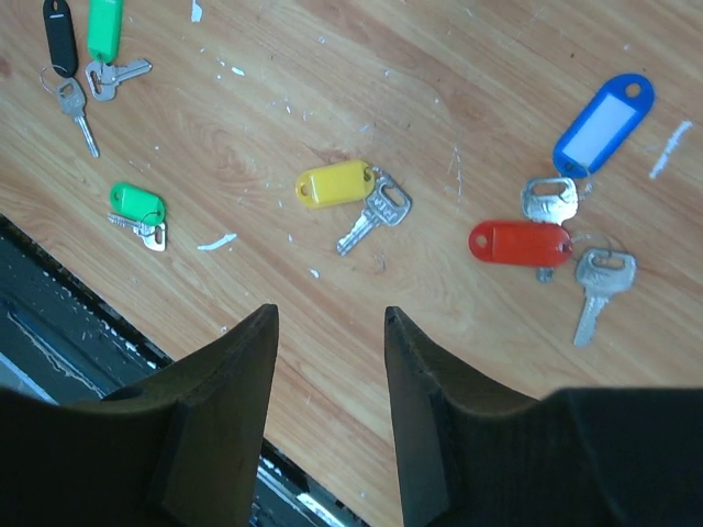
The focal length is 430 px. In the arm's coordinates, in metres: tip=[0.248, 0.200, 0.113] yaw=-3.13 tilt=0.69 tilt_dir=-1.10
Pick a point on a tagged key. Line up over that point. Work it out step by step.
Tagged key: at (347, 181)
Going straight down, the gripper lands at: (398, 251)
Error right in the image ≈ -0.028 m
Error up in the image ≈ 0.038 m
Image right, in the arm's axes = (cos(yaw), sin(yaw)) = (cos(-3.13), sin(-3.13)) = (-1.000, -0.012)
Image up, in the arm's axes = (-sin(yaw), cos(yaw)) = (0.012, -1.000)
Move = error right · image right + error up · image up = -0.028 · (-1.000, -0.012) + 0.038 · (0.012, -1.000) = (0.028, -0.038) m
Target = tip + move = (0.248, 0.200) + (0.028, -0.038) = (0.276, 0.162) m
Distance to move = √(0.028² + (-0.038)²) = 0.047 m
Lined up already (within 0.02 m)? 0.047 ≥ 0.02, so no
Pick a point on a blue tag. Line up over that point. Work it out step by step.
Blue tag: at (623, 101)
Going straight down, the gripper lands at: (398, 251)
Error right in the image ≈ 0.099 m
Error up in the image ≈ 0.078 m
Image right, in the arm's axes = (cos(yaw), sin(yaw)) = (cos(-3.13), sin(-3.13)) = (-1.000, -0.012)
Image up, in the arm's axes = (-sin(yaw), cos(yaw)) = (0.012, -1.000)
Move = error right · image right + error up · image up = 0.099 · (-1.000, -0.012) + 0.078 · (0.012, -1.000) = (-0.098, -0.079) m
Target = tip + move = (0.248, 0.200) + (-0.098, -0.079) = (0.150, 0.121) m
Distance to move = √((-0.098)² + (-0.079)²) = 0.126 m
Lined up already (within 0.02 m)? 0.126 ≥ 0.02, so no
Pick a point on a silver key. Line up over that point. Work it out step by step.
Silver key: at (69, 92)
Going straight down, the gripper lands at: (398, 251)
Error right in the image ≈ -0.231 m
Error up in the image ≈ 0.093 m
Image right, in the arm's axes = (cos(yaw), sin(yaw)) = (cos(-3.13), sin(-3.13)) = (-1.000, -0.012)
Image up, in the arm's axes = (-sin(yaw), cos(yaw)) = (0.012, -1.000)
Move = error right · image right + error up · image up = -0.231 · (-1.000, -0.012) + 0.093 · (0.012, -1.000) = (0.232, -0.090) m
Target = tip + move = (0.248, 0.200) + (0.232, -0.090) = (0.480, 0.110) m
Distance to move = √(0.232² + (-0.090)²) = 0.249 m
Lined up already (within 0.02 m)? 0.249 ≥ 0.02, so no
